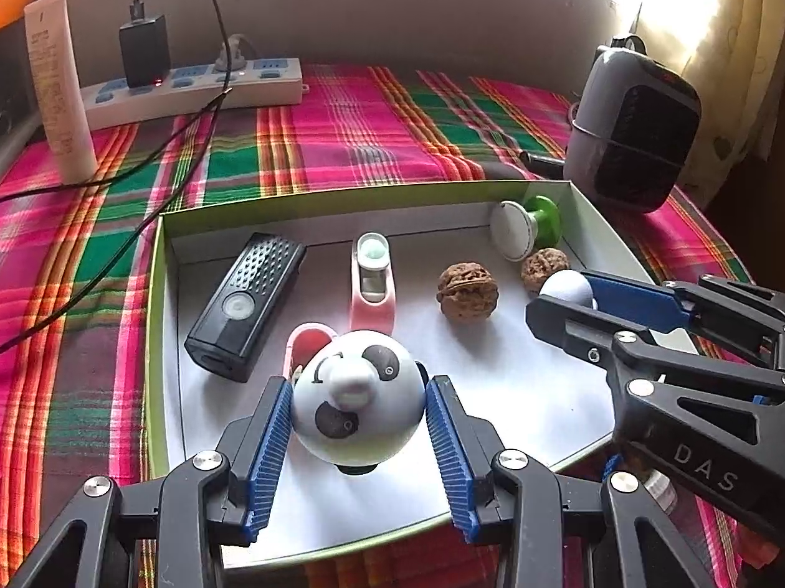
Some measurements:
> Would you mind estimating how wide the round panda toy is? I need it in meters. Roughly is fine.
0.04 m
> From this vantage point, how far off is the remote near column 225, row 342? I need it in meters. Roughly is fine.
0.13 m
